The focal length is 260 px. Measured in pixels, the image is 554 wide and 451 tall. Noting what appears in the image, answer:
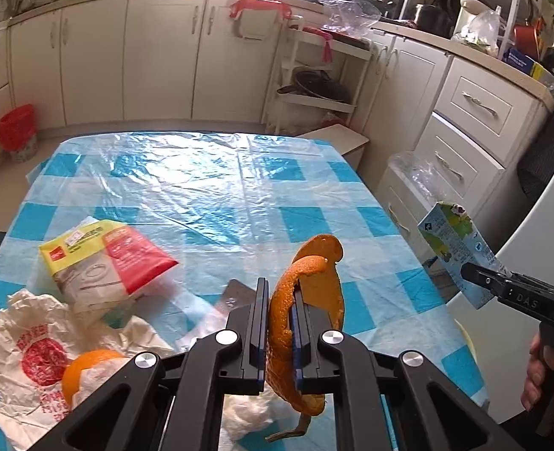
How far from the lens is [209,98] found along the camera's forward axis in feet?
3.86

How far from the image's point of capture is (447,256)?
0.24 m

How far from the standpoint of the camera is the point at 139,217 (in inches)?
10.19

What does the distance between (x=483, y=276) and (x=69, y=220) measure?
0.44 m

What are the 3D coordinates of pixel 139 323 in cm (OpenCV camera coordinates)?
(-10.6, 7.6, 17.1)

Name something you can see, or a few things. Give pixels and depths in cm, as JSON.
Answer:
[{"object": "checked table", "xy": [209, 199], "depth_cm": 30.3}, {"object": "snack packet", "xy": [103, 258], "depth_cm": 19.2}]

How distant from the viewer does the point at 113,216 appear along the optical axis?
249 millimetres

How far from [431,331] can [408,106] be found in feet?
2.87

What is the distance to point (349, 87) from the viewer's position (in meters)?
1.14

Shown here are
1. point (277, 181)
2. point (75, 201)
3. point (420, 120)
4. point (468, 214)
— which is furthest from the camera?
point (420, 120)

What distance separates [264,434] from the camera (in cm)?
13.9

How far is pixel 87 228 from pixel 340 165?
0.38 meters

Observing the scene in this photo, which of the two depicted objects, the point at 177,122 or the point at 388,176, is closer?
the point at 388,176

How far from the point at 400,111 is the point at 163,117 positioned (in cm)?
111.8

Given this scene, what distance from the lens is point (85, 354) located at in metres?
0.13

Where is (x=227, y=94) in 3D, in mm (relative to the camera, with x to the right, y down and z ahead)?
(-247, -654, 1184)

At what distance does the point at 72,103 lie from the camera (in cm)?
94.2

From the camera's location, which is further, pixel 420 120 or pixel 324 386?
pixel 420 120
